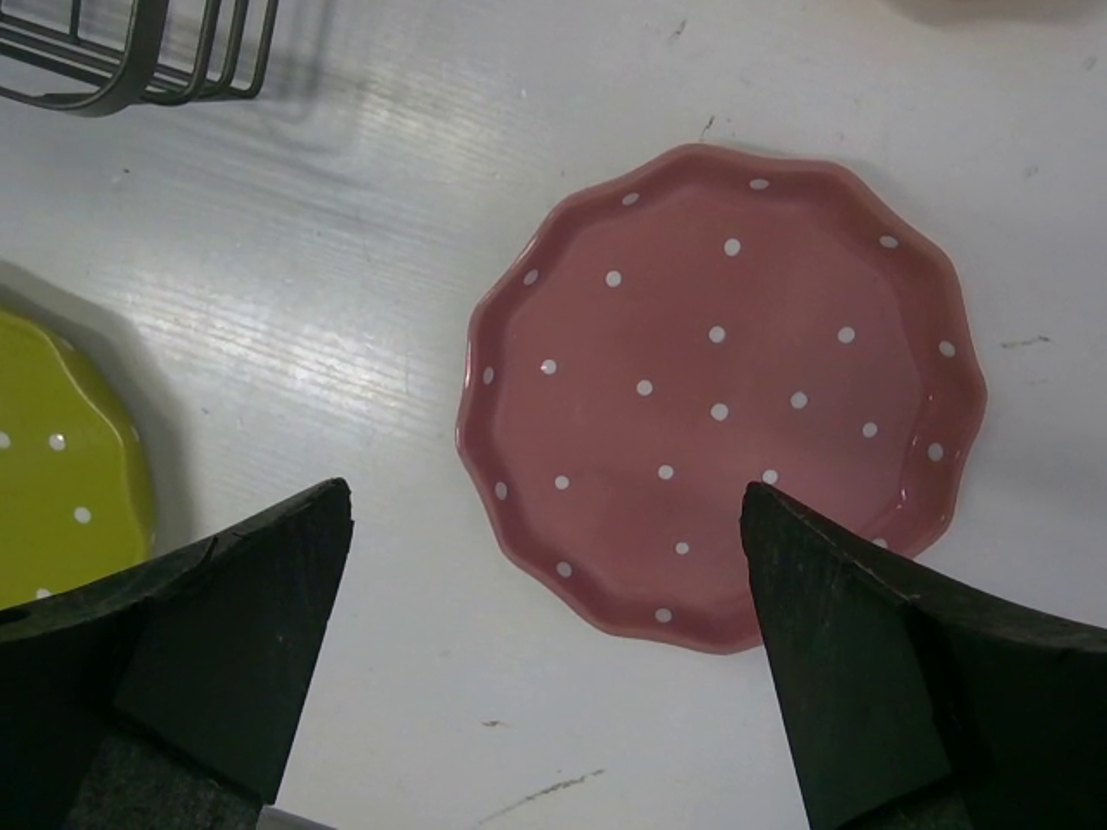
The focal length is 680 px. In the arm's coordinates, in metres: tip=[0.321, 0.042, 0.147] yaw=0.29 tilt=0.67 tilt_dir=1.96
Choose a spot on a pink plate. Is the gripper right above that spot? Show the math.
Pink plate: at (720, 320)
Going straight down, the gripper lands at: (584, 391)
Offset right in the image ≈ 0.052 m
Offset up in the image ≈ 0.028 m
Image right, in the arm's axes = (cos(yaw), sin(yaw)) = (cos(0.29), sin(0.29)) = (0.958, 0.286)
Image up, in the arm's axes = (-sin(yaw), cos(yaw)) = (-0.286, 0.958)
Move = offset right * image right + offset up * image up = 0.052 * (0.958, 0.286) + 0.028 * (-0.286, 0.958) = (0.042, 0.042) m
Goal = tip + move = (0.321, 0.042) + (0.042, 0.042) = (0.363, 0.084) m
Length of the move = sqrt(0.042^2 + 0.042^2) = 0.059 m
Lined up (within 0.02 m)? 0.059 >= 0.02, so no
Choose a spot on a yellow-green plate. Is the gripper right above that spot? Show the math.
Yellow-green plate: at (75, 476)
Going straight down, the gripper lands at: (584, 391)
Offset right in the image ≈ -0.227 m
Offset up in the image ≈ -0.041 m
Image right, in the arm's axes = (cos(yaw), sin(yaw)) = (cos(0.29), sin(0.29)) = (0.958, 0.286)
Image up, in the arm's axes = (-sin(yaw), cos(yaw)) = (-0.286, 0.958)
Move = offset right * image right + offset up * image up = -0.227 * (0.958, 0.286) + (-0.041) * (-0.286, 0.958) = (-0.206, -0.104) m
Goal = tip + move = (0.321, 0.042) + (-0.206, -0.104) = (0.115, -0.062) m
Length of the move = sqrt((-0.206)^2 + (-0.104)^2) = 0.231 m
Lined up (within 0.02 m)? 0.231 >= 0.02, so no
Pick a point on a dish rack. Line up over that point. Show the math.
Dish rack: at (135, 51)
Going straight down, the gripper lands at: (584, 391)
Offset right in the image ≈ -0.104 m
Offset up in the image ≈ 0.101 m
Image right, in the arm's axes = (cos(yaw), sin(yaw)) = (cos(0.29), sin(0.29)) = (0.958, 0.286)
Image up, in the arm's axes = (-sin(yaw), cos(yaw)) = (-0.286, 0.958)
Move = offset right * image right + offset up * image up = -0.104 * (0.958, 0.286) + 0.101 * (-0.286, 0.958) = (-0.129, 0.067) m
Goal = tip + move = (0.321, 0.042) + (-0.129, 0.067) = (0.192, 0.109) m
Length of the move = sqrt((-0.129)^2 + 0.067^2) = 0.145 m
Lined up to begin with (within 0.02 m)? 0.145 >= 0.02, so no
